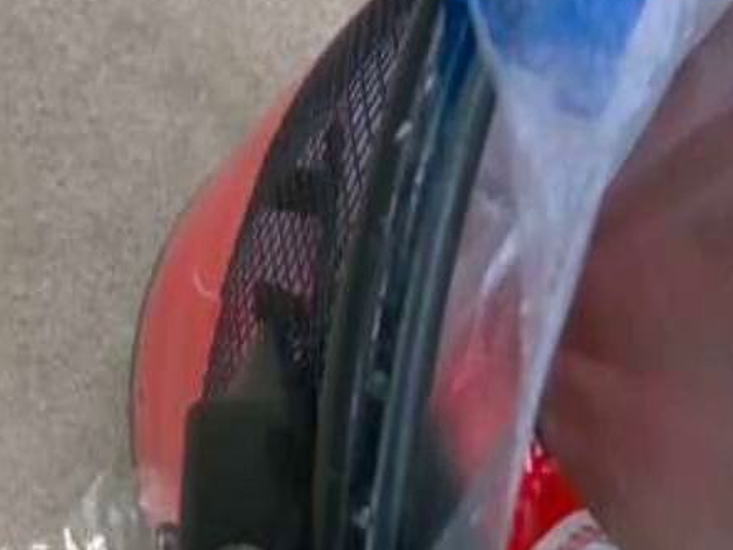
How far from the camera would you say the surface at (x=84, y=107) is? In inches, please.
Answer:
15.3 inches
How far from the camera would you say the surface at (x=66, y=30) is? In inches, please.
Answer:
15.5 inches
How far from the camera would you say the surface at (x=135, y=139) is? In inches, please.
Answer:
15.6 inches
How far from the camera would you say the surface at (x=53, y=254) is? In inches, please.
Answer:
14.4 inches
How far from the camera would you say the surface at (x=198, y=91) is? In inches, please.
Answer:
16.4 inches
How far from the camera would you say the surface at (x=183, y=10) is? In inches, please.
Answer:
16.7 inches
